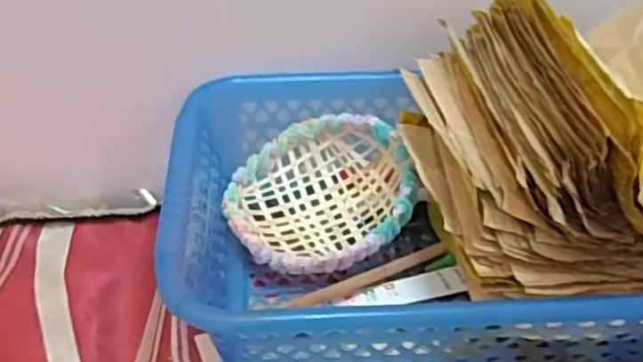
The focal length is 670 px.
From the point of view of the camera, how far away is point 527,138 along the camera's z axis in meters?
0.361

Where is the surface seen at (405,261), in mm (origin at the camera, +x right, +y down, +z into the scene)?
(54, 53, 434)

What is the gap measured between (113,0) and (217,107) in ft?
0.949

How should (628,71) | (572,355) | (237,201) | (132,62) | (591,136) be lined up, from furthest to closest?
(132,62), (237,201), (628,71), (572,355), (591,136)

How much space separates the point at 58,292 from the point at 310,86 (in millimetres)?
225

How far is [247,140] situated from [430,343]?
22.0cm

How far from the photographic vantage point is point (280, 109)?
49.1 centimetres

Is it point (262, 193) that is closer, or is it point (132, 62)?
point (262, 193)

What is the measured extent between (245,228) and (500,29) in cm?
20.3

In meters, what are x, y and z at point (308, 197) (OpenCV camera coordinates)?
(-0.010, 0.012, 0.480)

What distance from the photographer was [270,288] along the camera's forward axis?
1.392 feet

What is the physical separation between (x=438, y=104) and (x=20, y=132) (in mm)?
379

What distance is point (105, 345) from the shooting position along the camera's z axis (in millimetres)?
410

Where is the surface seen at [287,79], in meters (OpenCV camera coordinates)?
(-0.025, -0.073, 0.482)

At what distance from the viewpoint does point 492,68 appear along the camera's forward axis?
1.336ft

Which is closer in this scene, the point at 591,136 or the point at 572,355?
the point at 591,136

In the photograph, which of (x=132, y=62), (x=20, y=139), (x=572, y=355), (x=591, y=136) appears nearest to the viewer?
(x=591, y=136)

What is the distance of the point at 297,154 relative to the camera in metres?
0.490

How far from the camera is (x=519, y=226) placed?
356mm

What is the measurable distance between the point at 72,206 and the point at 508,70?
0.329m

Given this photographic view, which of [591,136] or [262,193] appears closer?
[591,136]

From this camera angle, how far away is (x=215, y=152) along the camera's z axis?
1.544 ft

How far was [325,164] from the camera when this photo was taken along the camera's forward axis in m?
0.489
